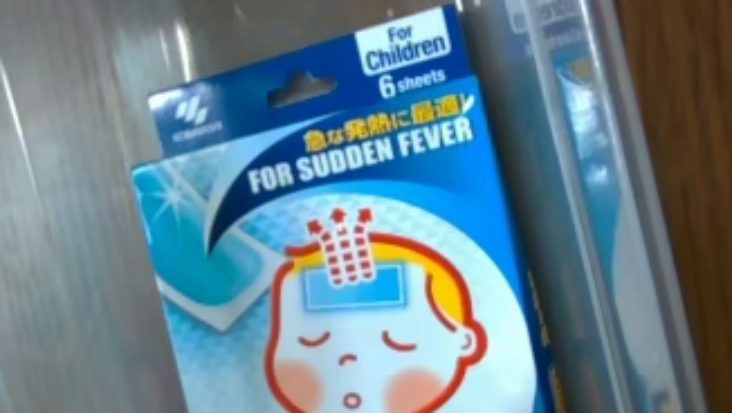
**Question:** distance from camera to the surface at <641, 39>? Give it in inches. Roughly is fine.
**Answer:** Depth: 9in.

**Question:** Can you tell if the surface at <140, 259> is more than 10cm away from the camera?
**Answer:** Yes.

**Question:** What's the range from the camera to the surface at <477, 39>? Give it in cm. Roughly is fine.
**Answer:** 23cm or so.

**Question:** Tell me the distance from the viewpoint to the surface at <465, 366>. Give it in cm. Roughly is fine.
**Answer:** The depth is 20cm.

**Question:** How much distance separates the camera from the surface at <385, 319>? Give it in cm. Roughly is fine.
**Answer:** That's 20cm.

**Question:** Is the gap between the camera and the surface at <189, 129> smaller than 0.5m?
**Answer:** Yes.

